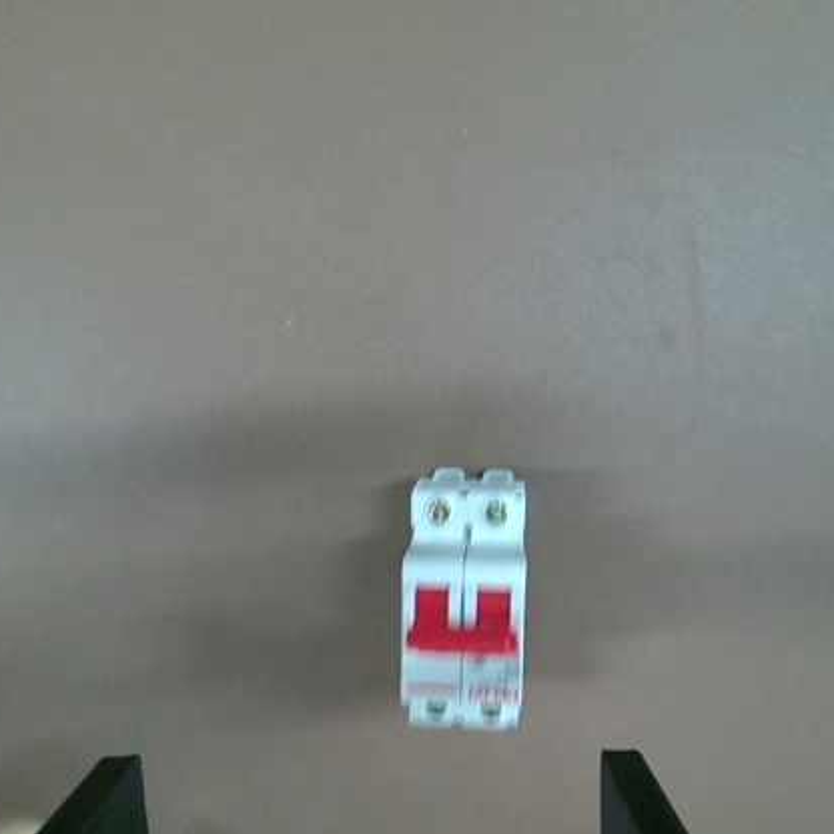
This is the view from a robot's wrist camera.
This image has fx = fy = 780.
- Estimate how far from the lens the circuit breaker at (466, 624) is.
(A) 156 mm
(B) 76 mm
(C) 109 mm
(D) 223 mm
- D
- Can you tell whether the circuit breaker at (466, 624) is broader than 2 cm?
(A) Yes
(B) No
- A
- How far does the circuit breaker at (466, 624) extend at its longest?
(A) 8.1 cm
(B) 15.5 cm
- A
